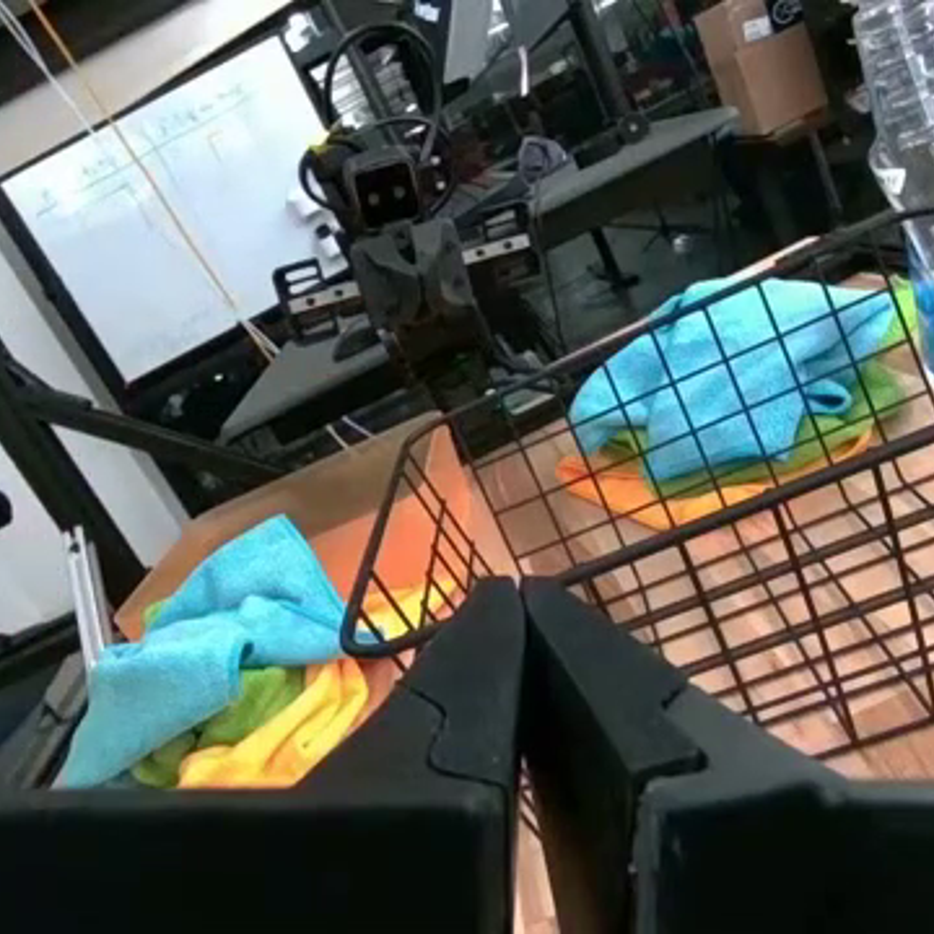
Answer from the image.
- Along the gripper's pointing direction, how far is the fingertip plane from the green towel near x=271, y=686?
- 0.295 m or so.
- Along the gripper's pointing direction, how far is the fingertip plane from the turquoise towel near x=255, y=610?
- 0.343 m or so.
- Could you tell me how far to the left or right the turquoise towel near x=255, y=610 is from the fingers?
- Looks like 0.125 m to the left.
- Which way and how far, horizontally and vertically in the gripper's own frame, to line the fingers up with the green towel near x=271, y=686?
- Go 0.108 m to the left and 0.219 m down.
